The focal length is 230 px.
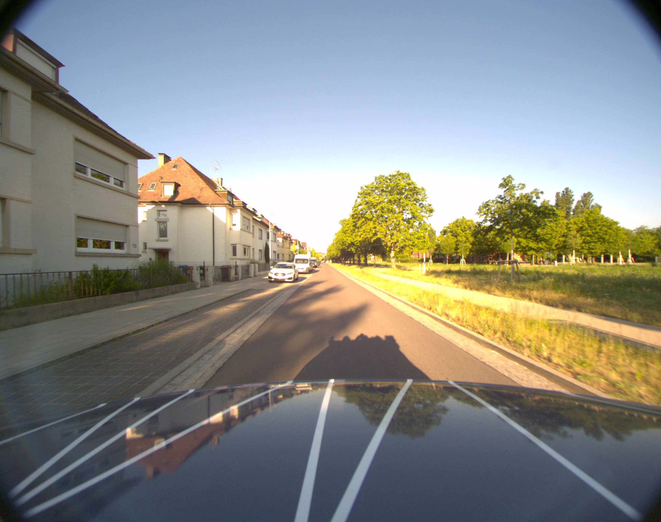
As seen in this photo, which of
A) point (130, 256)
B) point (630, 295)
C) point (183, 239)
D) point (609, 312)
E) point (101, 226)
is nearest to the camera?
point (609, 312)

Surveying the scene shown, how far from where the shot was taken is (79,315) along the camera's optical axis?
625 cm

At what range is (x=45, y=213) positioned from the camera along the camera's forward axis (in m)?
7.97

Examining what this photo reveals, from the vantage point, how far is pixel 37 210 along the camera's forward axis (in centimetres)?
775

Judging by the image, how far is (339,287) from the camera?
1418 centimetres

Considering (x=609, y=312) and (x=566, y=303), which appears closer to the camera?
(x=609, y=312)

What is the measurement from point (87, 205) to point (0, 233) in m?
3.41

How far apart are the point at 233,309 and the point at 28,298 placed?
517 cm

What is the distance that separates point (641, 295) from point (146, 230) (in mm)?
31199

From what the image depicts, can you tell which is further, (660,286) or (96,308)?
(660,286)

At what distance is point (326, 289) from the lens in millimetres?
14273

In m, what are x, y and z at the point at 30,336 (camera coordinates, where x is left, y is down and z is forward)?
(6.41, 1.54, 4.94)

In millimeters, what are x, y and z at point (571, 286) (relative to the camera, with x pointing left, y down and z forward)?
(-9430, 909, 9141)

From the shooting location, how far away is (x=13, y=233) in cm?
665

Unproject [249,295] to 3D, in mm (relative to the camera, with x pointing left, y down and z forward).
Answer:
(4056, 1547, 11431)

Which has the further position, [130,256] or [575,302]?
[130,256]

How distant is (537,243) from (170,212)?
49856mm

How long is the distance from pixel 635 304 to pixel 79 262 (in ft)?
60.8

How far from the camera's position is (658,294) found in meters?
8.03

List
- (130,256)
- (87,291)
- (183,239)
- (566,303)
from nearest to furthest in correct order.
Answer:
(87,291) → (566,303) → (130,256) → (183,239)

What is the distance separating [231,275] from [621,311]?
710 inches

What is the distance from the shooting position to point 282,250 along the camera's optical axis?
52100 millimetres

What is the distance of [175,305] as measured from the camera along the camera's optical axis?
8195 mm
